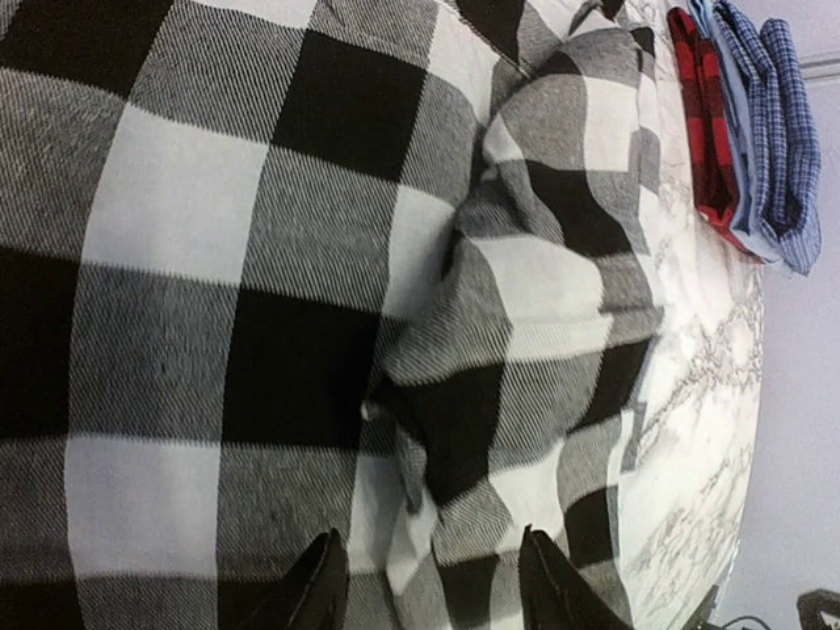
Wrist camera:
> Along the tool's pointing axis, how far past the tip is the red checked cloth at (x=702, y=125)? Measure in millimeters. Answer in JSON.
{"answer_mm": 261}
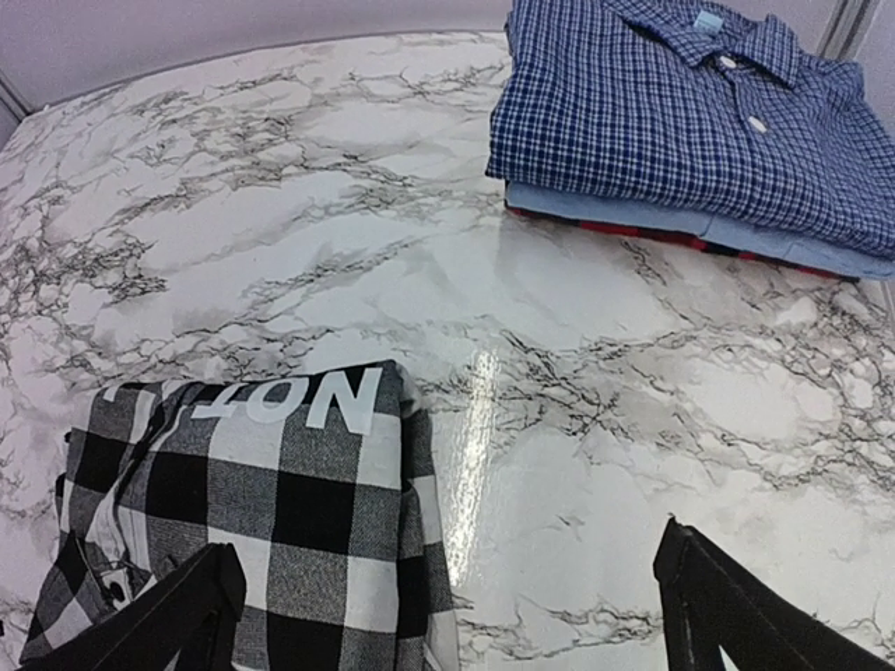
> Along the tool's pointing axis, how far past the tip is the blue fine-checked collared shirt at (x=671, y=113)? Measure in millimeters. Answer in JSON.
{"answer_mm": 198}
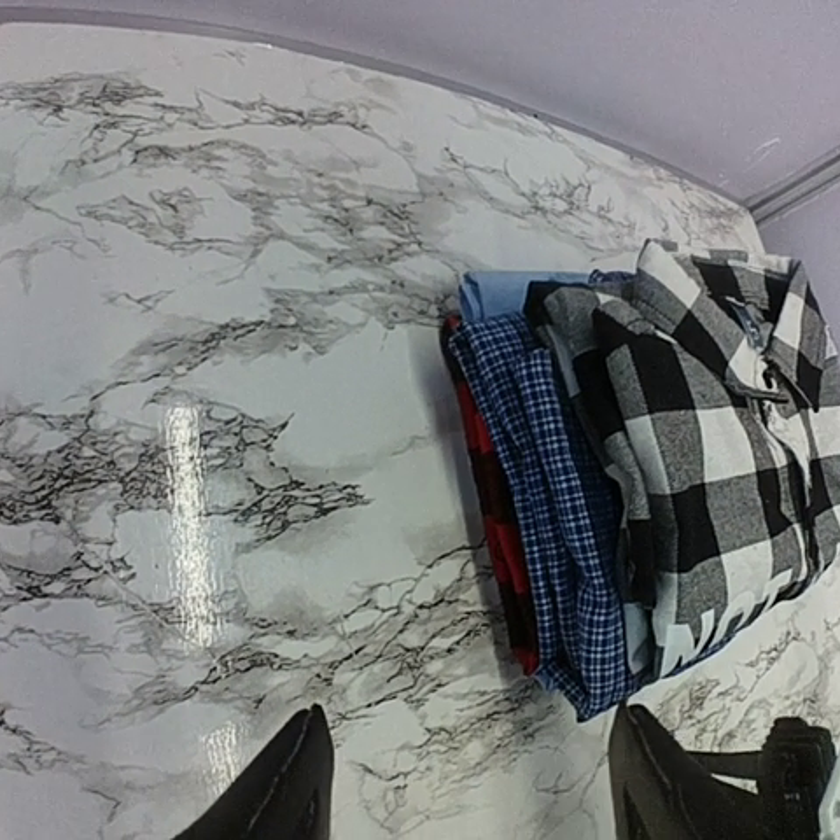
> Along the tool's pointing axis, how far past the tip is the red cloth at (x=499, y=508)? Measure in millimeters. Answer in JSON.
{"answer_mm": 203}
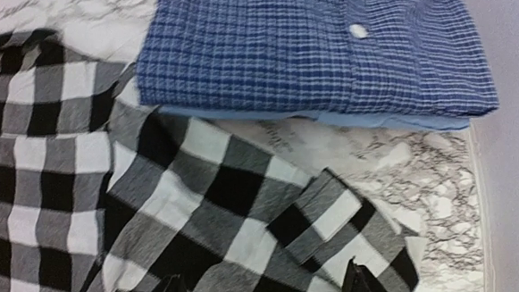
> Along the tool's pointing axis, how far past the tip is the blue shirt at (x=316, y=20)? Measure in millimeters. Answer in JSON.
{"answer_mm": 163}
